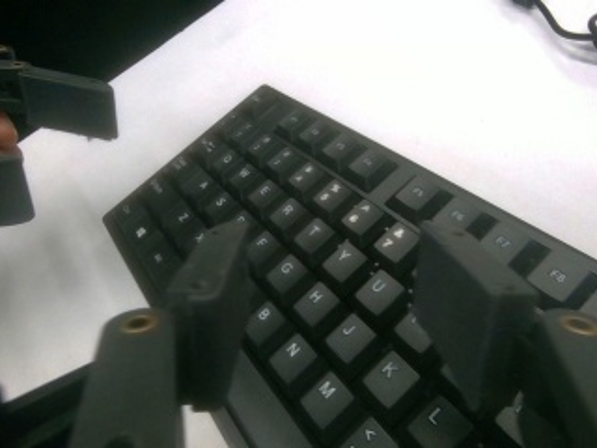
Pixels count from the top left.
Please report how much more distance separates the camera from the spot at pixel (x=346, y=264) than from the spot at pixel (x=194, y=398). 3 inches
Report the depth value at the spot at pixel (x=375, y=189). 7 inches
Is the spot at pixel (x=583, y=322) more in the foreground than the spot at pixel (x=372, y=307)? Yep
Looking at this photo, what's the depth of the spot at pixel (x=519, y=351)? 3 inches
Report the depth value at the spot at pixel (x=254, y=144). 8 inches
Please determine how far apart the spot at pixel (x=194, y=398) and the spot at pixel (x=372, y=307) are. 3 inches
